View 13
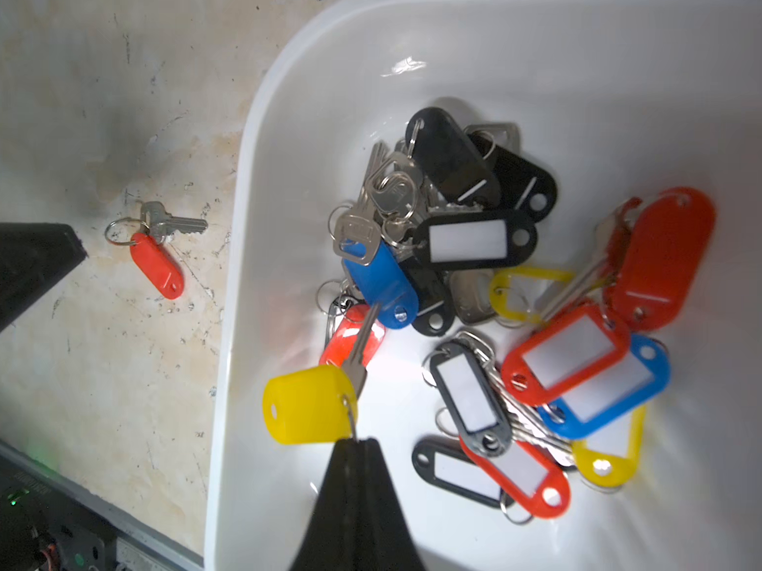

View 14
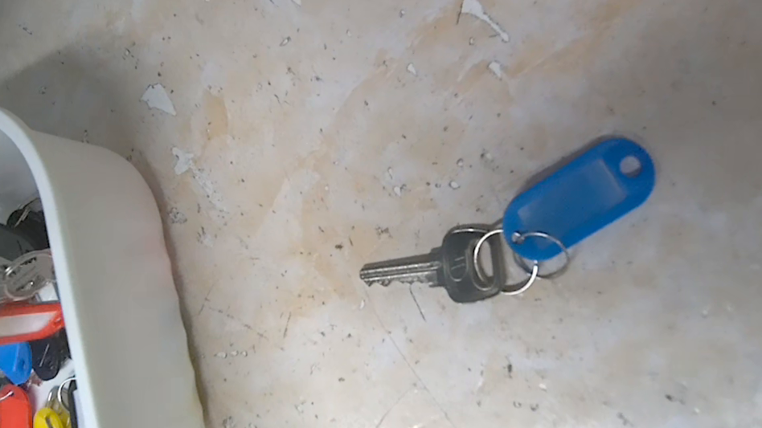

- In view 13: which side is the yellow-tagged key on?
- right
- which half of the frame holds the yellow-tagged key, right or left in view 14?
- left
